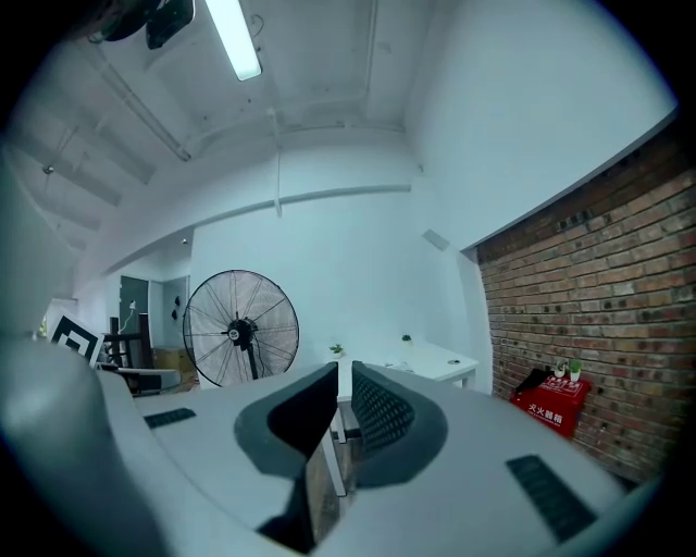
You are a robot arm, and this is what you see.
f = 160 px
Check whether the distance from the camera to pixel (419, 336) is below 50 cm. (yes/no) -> No
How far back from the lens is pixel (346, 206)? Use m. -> 1.324 m, roughly.
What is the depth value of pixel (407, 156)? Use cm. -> That's 135.0 cm.
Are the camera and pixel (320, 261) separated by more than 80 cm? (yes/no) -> Yes
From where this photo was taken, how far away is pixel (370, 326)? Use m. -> Approximately 1.181 m.
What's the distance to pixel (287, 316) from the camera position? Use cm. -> About 91.6 cm from the camera.
